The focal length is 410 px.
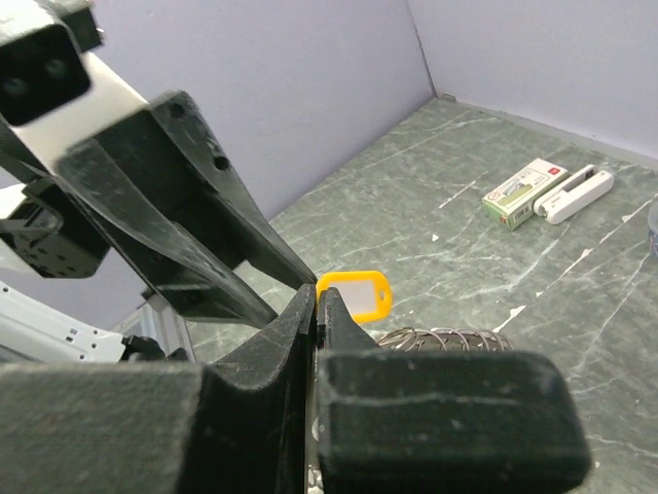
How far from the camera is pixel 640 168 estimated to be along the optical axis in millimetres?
564

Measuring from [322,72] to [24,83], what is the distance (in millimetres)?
691

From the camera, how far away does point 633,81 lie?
534 mm

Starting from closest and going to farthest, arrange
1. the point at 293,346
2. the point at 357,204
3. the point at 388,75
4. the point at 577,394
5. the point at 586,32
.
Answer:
the point at 293,346, the point at 577,394, the point at 586,32, the point at 357,204, the point at 388,75

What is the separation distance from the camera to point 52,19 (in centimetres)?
16.0

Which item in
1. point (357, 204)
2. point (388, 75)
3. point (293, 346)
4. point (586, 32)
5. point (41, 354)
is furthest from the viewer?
point (388, 75)

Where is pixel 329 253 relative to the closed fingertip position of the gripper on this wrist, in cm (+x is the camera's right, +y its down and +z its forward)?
(-1.0, 0.0, 57.1)

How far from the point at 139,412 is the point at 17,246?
13.46 inches

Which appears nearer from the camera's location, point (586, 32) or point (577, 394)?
point (577, 394)

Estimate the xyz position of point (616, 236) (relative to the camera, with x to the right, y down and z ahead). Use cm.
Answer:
(35.8, -1.0, 51.2)

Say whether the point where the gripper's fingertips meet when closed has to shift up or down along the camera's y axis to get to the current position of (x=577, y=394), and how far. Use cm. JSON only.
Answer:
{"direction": "down", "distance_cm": 14.0}

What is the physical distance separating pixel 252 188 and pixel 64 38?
678mm

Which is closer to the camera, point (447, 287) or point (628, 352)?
point (628, 352)

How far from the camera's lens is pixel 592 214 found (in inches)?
21.54

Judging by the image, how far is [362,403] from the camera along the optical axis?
3.2 cm

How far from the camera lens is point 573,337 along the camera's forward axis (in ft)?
1.50

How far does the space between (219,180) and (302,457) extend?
15.1 cm

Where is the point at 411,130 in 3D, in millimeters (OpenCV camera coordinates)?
(161, -243, 864)

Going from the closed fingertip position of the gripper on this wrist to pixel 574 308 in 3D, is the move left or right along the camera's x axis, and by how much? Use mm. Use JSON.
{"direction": "right", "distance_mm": 285}

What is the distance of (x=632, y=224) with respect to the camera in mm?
513

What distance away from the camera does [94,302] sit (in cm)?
80.6

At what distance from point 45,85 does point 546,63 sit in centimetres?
68.1

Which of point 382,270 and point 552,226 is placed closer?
point 552,226

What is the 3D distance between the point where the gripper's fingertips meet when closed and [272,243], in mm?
52

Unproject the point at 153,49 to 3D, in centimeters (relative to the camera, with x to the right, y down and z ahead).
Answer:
(-29.5, -31.2, 64.4)

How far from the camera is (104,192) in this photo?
17.4 cm

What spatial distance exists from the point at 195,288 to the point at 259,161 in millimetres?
654
